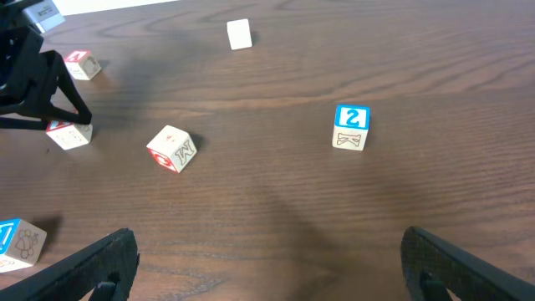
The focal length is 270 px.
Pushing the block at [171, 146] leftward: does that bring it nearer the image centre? no
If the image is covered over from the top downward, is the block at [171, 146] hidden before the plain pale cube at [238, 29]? no
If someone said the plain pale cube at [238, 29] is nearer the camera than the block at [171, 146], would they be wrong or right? wrong
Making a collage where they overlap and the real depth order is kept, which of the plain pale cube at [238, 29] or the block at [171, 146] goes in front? the block
